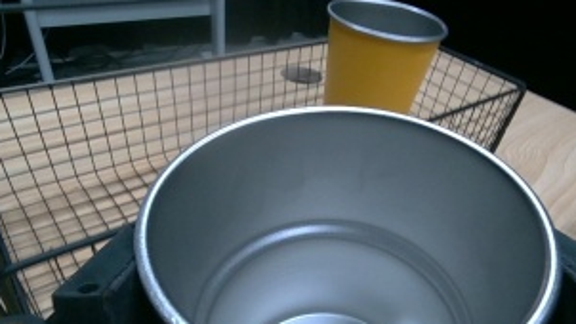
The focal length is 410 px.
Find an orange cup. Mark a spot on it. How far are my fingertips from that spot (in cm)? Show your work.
Where the fingertips would meet: at (329, 237), depth ≈ 11.2 cm
Orange cup: at (380, 67), depth ≈ 27.0 cm
Forward = object depth − fingertip depth = 27.0 − 11.2 = 15.8 cm
Right of the fingertips ≈ 4.9 cm
Down from the fingertips ≈ -10.2 cm
Total distance = √(forward² + right² + down²) = √(15.8² + 4.9² + (-10.2)²) = 19.4 cm
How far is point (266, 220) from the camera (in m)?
0.10
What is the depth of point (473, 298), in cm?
9.1
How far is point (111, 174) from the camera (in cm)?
30.5
